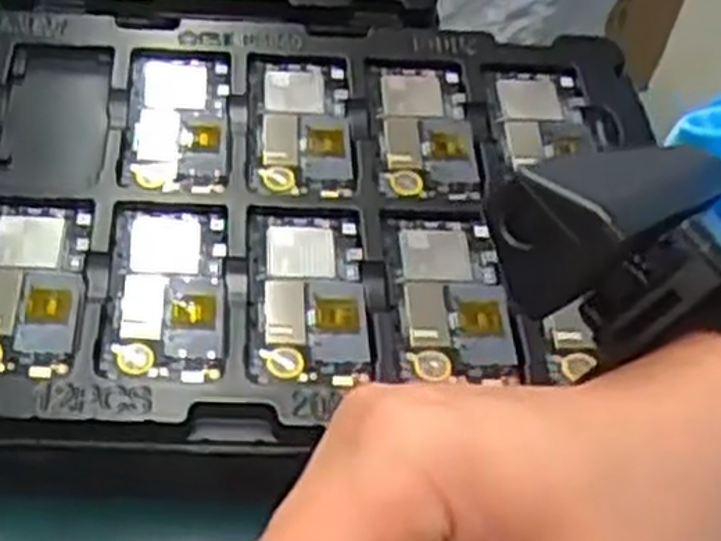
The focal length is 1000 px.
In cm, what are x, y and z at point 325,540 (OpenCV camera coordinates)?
(-0.6, 4.7, 17.8)

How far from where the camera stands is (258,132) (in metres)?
0.671

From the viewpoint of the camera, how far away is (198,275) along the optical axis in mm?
596

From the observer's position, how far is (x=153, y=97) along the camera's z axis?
2.239 feet

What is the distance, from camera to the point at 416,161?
68.2cm

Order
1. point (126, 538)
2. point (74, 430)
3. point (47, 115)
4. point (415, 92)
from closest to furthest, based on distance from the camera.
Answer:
point (74, 430) < point (126, 538) < point (47, 115) < point (415, 92)

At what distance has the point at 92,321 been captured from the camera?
21.44 inches

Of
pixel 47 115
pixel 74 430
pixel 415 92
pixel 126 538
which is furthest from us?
pixel 415 92

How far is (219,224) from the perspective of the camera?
62.7 cm

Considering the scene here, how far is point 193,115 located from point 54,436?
25.5 centimetres

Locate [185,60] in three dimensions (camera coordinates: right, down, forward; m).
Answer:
(-0.127, -0.152, 0.709)

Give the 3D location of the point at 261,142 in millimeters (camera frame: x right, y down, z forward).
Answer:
(-67, -87, 668)

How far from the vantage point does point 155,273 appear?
0.591 meters

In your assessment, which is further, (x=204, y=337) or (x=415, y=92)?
(x=415, y=92)

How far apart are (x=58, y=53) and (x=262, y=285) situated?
0.793 feet

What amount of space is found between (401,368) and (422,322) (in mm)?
32

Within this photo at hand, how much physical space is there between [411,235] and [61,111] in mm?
252

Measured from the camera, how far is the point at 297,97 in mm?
705

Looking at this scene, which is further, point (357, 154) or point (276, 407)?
point (357, 154)

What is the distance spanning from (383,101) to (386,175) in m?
0.073

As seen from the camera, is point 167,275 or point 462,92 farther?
point 462,92

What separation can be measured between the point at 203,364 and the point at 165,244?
9.0 centimetres

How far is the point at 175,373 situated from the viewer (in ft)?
1.801
